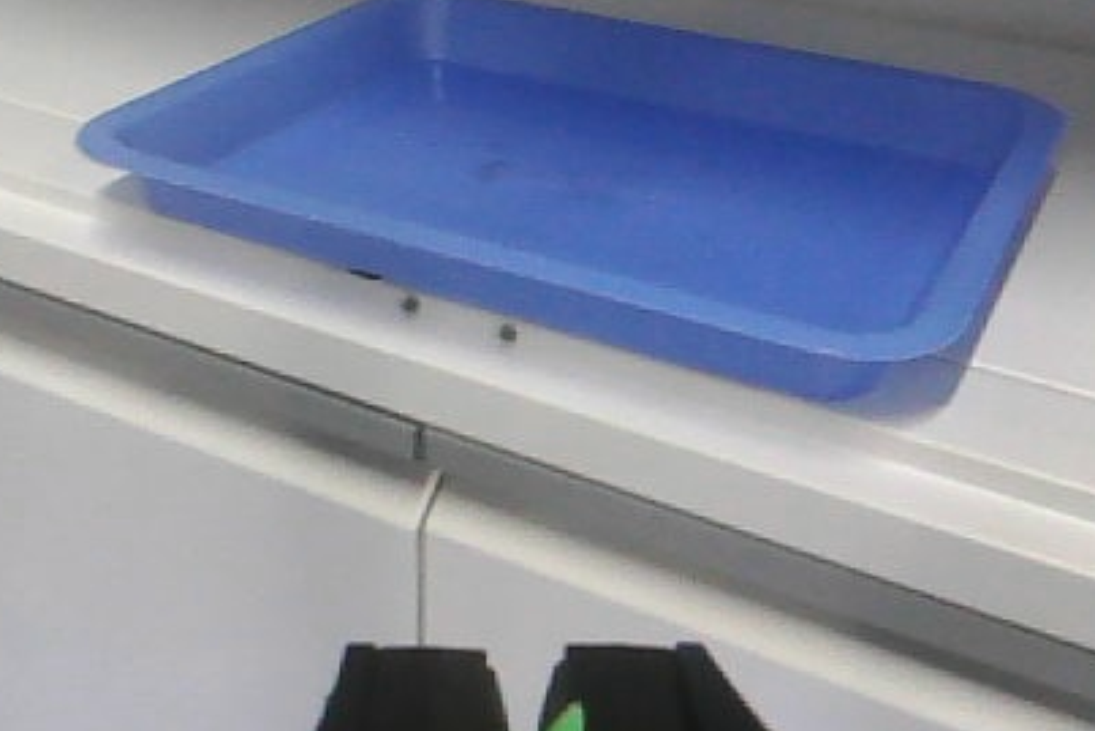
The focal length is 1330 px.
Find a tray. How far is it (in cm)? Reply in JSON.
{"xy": [792, 221], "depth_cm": 52.6}
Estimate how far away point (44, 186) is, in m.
0.546
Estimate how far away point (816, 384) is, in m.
0.401
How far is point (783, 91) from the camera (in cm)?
60.7
